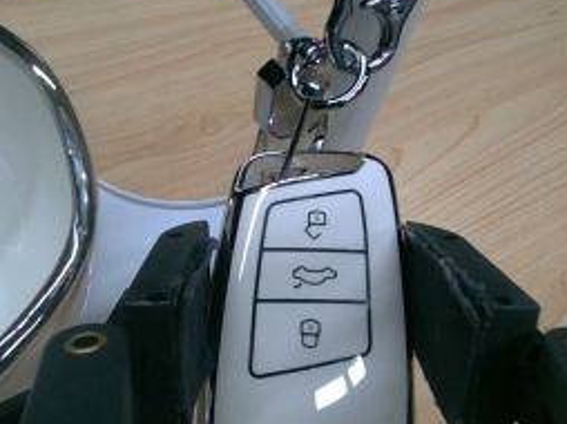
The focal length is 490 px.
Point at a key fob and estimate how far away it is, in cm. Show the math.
Position in the image: (342, 387)
Endpoints: (212, 307), (403, 320)
Size in the image = √((403 − 212)² + (320 − 307)²) = 191 px
Real size ≈ 3.6 cm
Distance = focal length × real size / size in the image = 490 × 3.6 / 191 = 9.2 cm
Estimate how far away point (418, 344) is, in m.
0.093
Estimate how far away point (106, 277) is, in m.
0.175
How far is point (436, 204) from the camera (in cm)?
23.5
